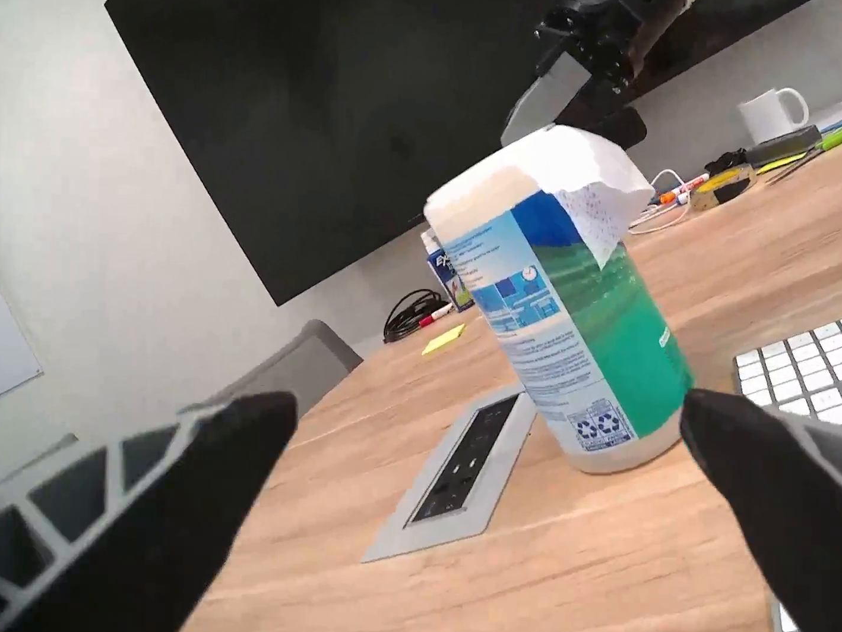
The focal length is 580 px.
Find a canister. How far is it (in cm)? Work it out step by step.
Location: (576, 320)
Endpoints: (504, 146), (676, 441)
Apparent span = √((676 - 504)² + (441 - 146)²) = 341 px
Actual span ≈ 21.3 cm
Depth = focal length × actual span / apparent span = 580 × 21.3 / 341 = 36.2 cm
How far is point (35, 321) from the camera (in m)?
2.11
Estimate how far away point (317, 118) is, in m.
1.30
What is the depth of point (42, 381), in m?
2.15
